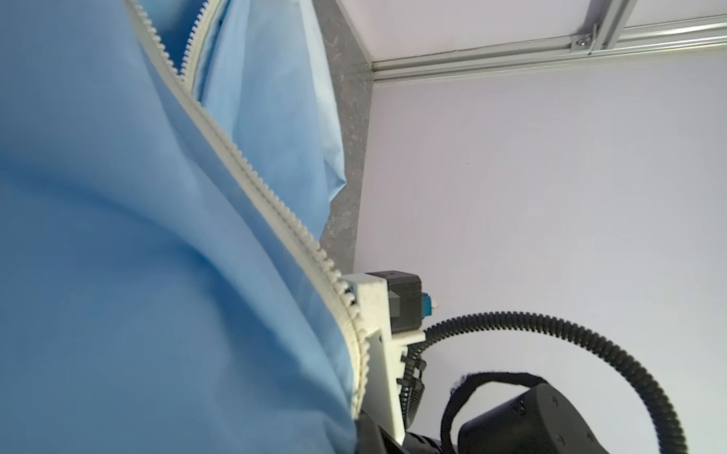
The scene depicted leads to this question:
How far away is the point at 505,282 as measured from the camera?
661 mm

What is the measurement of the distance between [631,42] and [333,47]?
1.553 feet

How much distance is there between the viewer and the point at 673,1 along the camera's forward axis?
55.3cm

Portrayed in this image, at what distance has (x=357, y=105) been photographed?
66.6 centimetres

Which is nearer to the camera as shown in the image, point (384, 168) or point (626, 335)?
point (626, 335)

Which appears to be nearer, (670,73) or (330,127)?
(330,127)

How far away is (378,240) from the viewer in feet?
2.377

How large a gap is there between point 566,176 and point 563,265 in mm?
144

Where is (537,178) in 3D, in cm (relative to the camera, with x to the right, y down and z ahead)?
(30.5, -7.9, 66.3)

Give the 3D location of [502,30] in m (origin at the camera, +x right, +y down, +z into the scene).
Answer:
(0.234, -0.314, 0.641)

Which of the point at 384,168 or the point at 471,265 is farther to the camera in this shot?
the point at 384,168

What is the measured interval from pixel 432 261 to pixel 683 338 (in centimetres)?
38.8

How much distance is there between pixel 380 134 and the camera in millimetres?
759

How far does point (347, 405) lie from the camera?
85 mm

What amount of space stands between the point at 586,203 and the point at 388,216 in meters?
0.340

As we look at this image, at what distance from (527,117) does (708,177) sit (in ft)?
0.885

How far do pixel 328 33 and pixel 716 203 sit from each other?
0.632 m

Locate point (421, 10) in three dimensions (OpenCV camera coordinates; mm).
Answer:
(92, -335, 609)

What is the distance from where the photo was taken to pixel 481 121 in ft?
2.298

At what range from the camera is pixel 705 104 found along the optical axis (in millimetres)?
596

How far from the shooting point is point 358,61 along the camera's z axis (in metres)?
0.655
